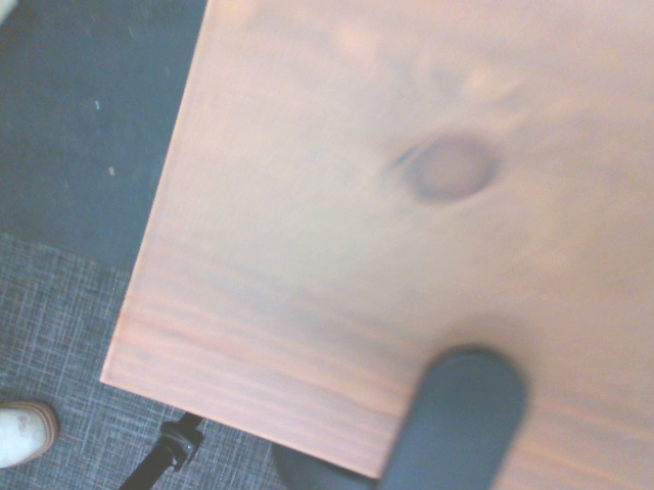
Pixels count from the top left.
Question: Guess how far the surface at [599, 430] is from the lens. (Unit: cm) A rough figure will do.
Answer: 23 centimetres

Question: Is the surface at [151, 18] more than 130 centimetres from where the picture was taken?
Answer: No

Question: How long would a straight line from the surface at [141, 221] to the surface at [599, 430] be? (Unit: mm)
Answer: 403 millimetres

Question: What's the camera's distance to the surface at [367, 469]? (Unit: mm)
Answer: 236 millimetres

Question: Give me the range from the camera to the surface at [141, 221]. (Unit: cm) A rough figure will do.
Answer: 53 centimetres

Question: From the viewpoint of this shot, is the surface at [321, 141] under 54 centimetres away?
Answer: Yes

